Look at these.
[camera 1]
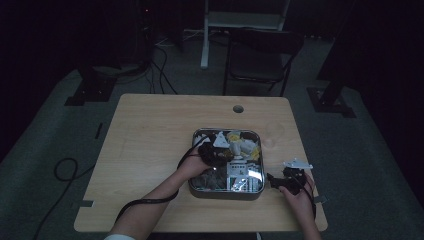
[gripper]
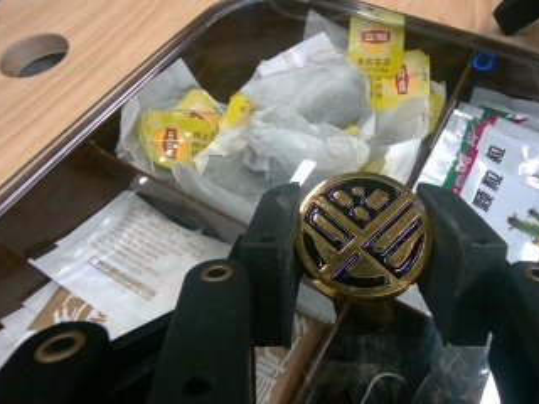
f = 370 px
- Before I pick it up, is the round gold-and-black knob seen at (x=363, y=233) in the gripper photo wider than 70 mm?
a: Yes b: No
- b
